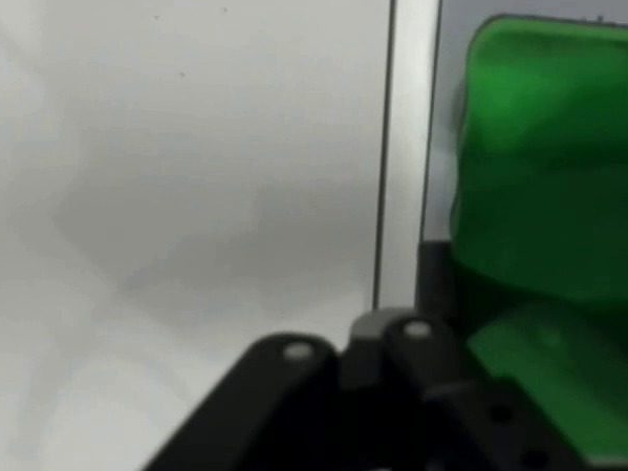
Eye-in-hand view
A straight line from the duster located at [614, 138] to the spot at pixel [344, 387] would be 7.2 cm long.
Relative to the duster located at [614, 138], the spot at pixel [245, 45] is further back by 7.8 cm.
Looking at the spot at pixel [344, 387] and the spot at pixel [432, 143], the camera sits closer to the spot at pixel [344, 387].
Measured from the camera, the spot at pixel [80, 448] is 31.0 cm away.
